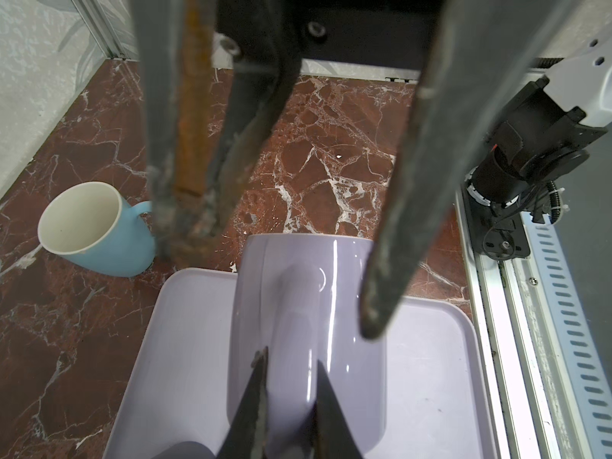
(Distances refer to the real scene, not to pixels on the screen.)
Q: How far is the point at x=112, y=388 located from the point at x=269, y=192?
A: Just about 30.2 cm.
Q: How far would I have to move to get from the point at x=285, y=193 to the point at x=61, y=292 in a straight line?
A: The distance is about 33.0 cm.
Q: Distance, the point at x=496, y=368 to the point at x=464, y=210?
A: Straight line: 19.8 cm.
Q: How much distance separates the camera from the point at x=496, y=368?
A: The depth is 30.7 cm.
Q: Work out how far the point at x=61, y=292 is from the camera's viewpoint.
A: 32.3 cm.
Q: I'd like the distance from the camera to the point at x=464, y=210.
A: Estimated at 39.8 cm.
Q: Find the distance between the point at x=112, y=388 and the camera.
A: Approximately 27.9 cm.
